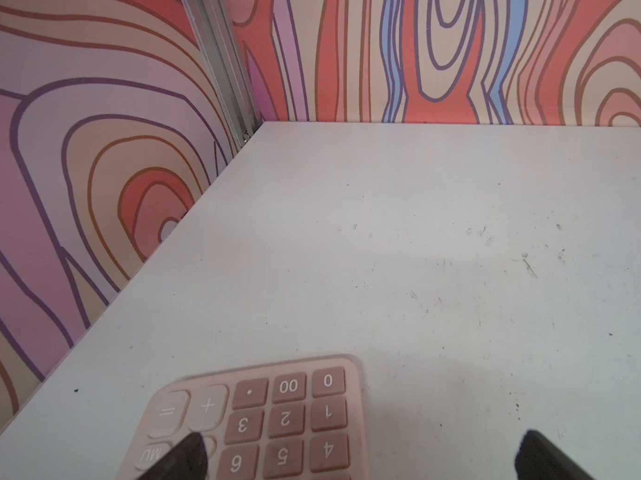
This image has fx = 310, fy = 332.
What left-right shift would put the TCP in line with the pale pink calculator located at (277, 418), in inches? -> 1.6 left
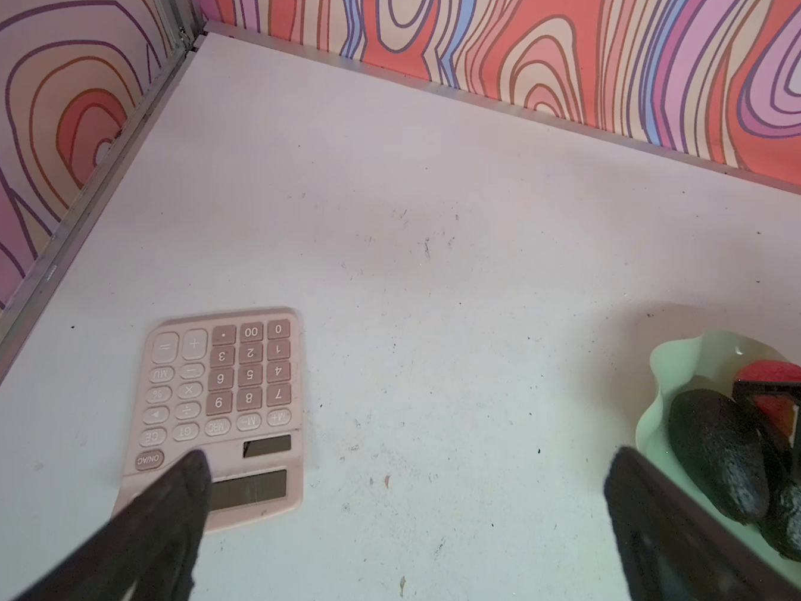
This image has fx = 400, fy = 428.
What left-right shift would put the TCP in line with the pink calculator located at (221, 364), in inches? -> 5.6 left
